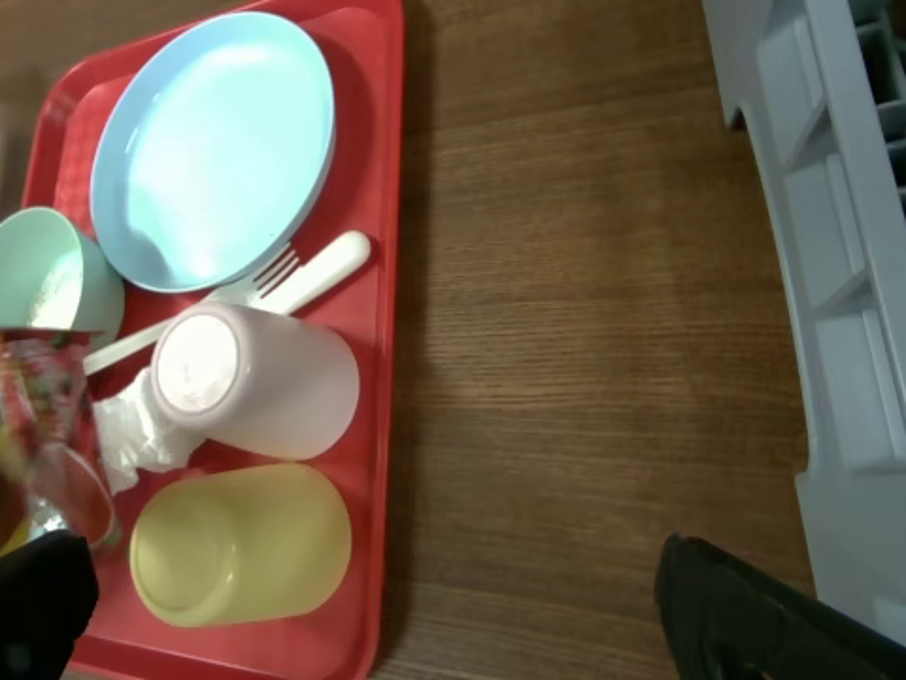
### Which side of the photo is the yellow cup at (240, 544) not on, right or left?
right

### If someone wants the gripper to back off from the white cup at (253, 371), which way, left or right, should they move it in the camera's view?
right

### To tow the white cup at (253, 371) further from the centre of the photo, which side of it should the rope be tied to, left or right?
left

